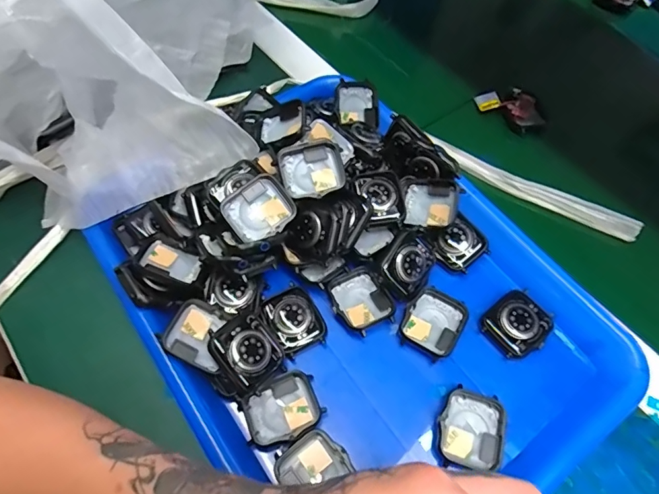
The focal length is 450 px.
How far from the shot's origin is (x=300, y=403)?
28.0 cm

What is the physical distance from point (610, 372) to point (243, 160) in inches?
10.76

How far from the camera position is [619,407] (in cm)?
26.5

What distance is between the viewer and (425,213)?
13.01 inches

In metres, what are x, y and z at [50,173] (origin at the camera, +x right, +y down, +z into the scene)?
(-0.185, -0.049, 0.299)

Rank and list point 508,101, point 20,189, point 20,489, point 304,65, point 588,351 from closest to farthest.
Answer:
point 20,489 < point 588,351 < point 20,189 < point 508,101 < point 304,65

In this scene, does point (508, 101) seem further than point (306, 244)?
Yes

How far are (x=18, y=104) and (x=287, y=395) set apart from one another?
0.268m

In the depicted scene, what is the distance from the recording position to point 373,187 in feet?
1.057

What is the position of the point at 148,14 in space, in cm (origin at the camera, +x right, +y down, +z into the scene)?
(-12.5, -16.1, 31.1)

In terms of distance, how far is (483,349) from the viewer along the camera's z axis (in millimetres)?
303

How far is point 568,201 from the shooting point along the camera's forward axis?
1.201 feet

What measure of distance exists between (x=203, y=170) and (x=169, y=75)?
62 millimetres

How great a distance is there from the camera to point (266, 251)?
293mm

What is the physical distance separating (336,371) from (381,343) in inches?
1.44

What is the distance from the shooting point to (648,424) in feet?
0.936

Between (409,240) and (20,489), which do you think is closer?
(20,489)

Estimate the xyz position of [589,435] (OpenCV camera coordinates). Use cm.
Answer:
(14.9, 10.8, 25.7)

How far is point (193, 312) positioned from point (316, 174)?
0.124 metres

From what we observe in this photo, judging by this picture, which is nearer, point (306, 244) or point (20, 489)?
point (20, 489)

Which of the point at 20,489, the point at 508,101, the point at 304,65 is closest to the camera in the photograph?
the point at 20,489

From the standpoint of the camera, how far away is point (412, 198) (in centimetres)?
33.5

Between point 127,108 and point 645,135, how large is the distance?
863mm
